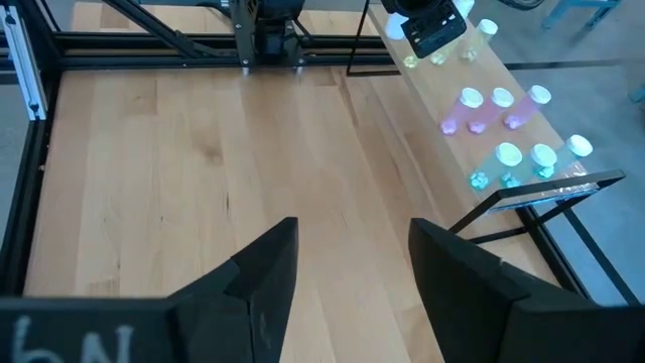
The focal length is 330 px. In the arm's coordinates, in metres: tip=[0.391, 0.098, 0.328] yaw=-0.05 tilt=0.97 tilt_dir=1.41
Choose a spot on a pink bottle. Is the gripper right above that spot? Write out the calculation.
Pink bottle: at (538, 97)
Spot straight below the gripper: (285, 355)
Error right in the image ≈ 0.293 m
Error up in the image ≈ 0.278 m
Image right, in the arm's axes = (cos(yaw), sin(yaw)) = (cos(-0.05), sin(-0.05)) = (0.999, -0.050)
Image up, in the arm's axes = (-sin(yaw), cos(yaw)) = (0.050, 0.999)
Move = error right * image right + error up * image up = 0.293 * (0.999, -0.050) + 0.278 * (0.050, 0.999) = (0.307, 0.263) m
New position = tip + move = (0.391, 0.098) + (0.307, 0.263) = (0.698, 0.361) m
Length of the move = sqrt(0.307^2 + 0.263^2) = 0.404 m
Lined up (within 0.02 m)? 0.404 >= 0.02, so no
